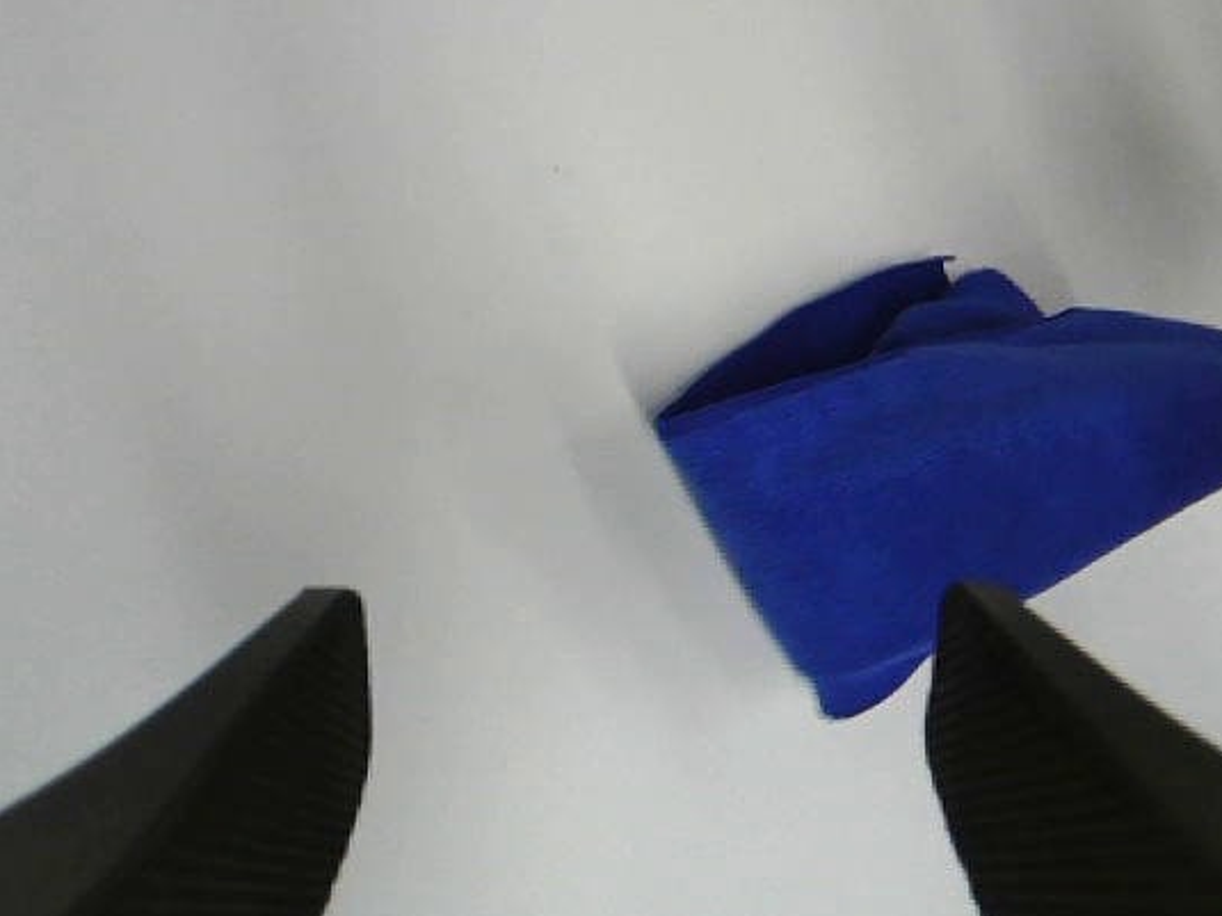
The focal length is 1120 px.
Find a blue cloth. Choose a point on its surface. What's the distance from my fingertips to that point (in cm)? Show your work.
Where the fingertips would meet: pixel (648, 666), depth ≈ 12.1 cm
Blue cloth: pixel (919, 432), depth ≈ 37.8 cm
Ahead = object depth − fingertip depth = 37.8 − 12.1 = 25.7 cm
Right of the fingertips ≈ 9.1 cm
Down from the fingertips ≈ -1.1 cm
Distance = √(ahead² + right² + down²) = √(25.7² + 9.1² + (-1.1)²) = 27.3 cm
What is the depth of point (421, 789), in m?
0.365
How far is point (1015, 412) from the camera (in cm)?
38.1
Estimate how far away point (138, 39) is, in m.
0.375
